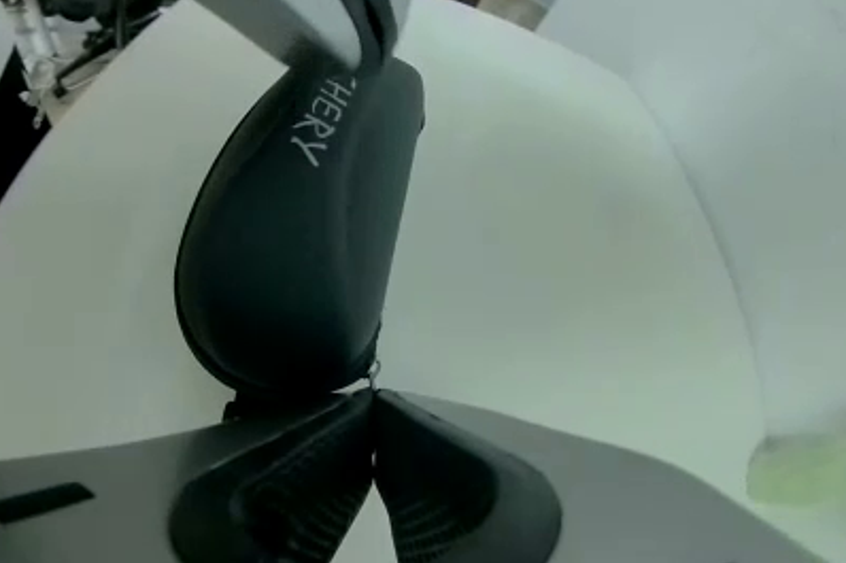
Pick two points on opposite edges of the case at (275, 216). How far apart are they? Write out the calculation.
Real size ≈ 7.1 cm
Endpoints: (197, 200), (394, 242)
Apparent size = sqrt((394 - 197)^2 + (242 - 200)^2) = 201 px
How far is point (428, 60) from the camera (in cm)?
26.6
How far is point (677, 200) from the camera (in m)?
0.274
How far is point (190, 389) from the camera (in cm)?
10.8
